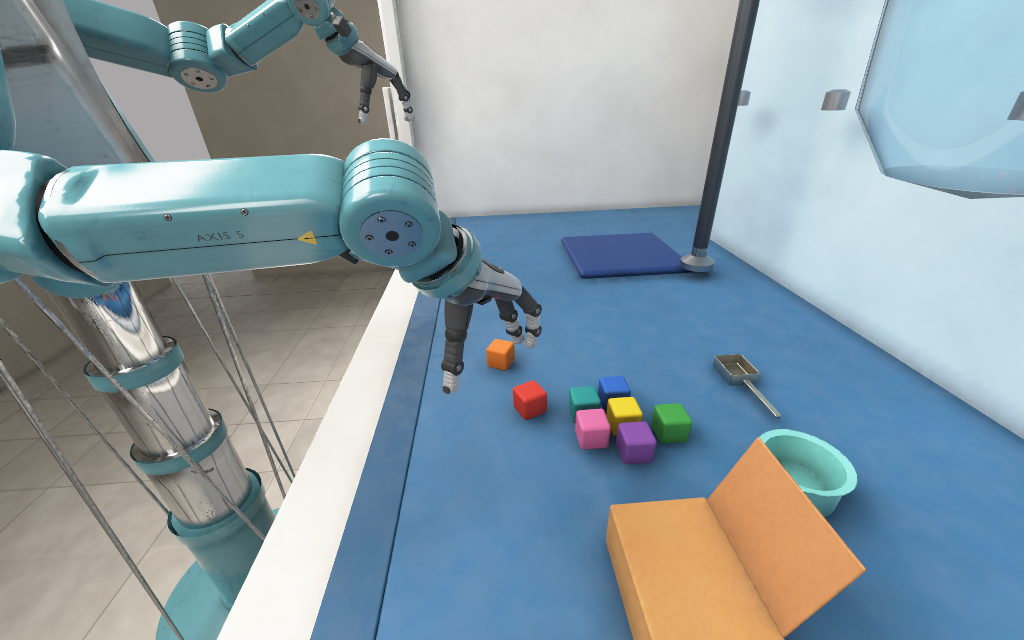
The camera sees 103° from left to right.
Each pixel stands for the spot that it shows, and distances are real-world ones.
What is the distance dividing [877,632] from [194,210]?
623 mm

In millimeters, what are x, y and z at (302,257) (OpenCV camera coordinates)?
(-143, -43, 279)

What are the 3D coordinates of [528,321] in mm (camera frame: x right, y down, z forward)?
(19, 2, 483)

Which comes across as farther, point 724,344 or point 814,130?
point 814,130

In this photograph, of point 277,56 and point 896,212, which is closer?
point 896,212

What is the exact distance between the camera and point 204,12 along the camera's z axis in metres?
2.63

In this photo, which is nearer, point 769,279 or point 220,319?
point 220,319

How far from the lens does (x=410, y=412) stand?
0.63 m

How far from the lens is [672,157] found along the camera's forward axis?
1570 mm

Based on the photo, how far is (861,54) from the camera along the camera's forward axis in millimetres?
744

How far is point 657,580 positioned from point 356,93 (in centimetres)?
336.7

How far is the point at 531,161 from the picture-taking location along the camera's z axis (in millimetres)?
1542

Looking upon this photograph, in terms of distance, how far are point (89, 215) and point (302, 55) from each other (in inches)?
129.67

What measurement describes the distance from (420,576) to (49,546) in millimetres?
1891

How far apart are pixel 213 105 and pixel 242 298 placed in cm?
137.1

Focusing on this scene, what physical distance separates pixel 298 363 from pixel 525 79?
1.92m

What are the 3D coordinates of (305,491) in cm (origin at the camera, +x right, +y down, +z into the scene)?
(-28.8, 23.9, 57.0)

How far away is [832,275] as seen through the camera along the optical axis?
83.6 centimetres

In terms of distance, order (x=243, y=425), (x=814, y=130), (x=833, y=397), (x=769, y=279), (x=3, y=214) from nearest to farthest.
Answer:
(x=3, y=214) → (x=833, y=397) → (x=814, y=130) → (x=769, y=279) → (x=243, y=425)

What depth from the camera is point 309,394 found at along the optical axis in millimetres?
2106

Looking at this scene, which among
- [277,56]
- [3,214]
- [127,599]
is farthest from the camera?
[277,56]

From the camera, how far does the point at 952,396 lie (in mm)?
623

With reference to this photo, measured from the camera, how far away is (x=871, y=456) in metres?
0.53
